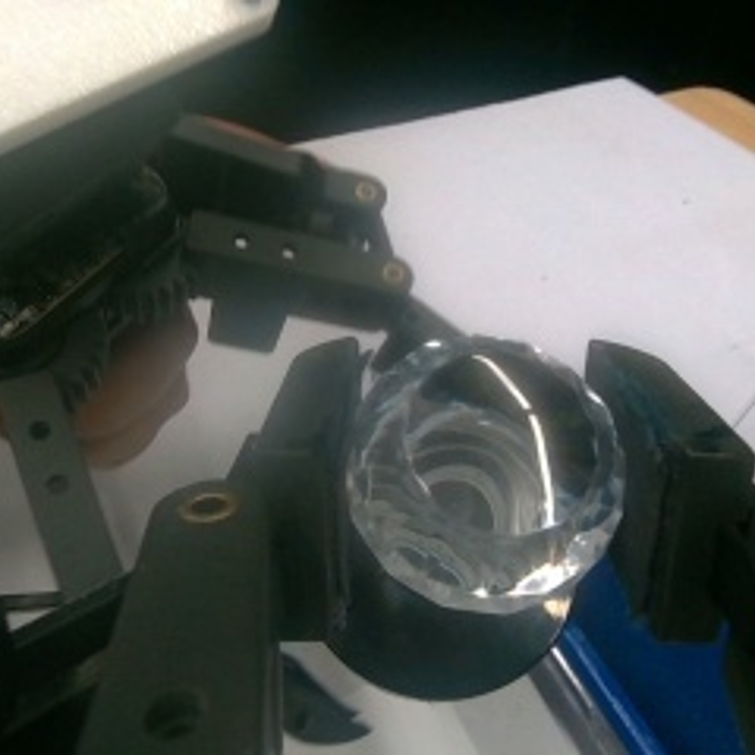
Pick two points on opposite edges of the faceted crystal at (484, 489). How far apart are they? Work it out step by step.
Real span ≈ 3.4 cm
Opposite edges: (484, 341), (484, 611)
Span in the image = 611 − 341 = 270 px
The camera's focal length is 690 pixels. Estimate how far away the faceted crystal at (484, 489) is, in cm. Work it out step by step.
Depth = focal length × real span / span in the image = 690 × 3.4 / 270 = 8.7 cm
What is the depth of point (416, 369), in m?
0.09
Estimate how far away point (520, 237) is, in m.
0.37
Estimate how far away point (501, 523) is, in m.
0.09
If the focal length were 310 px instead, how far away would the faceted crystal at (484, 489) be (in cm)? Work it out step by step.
Depth = focal length × real span / span in the image = 310 × 3.4 / 270 = 3.9 cm
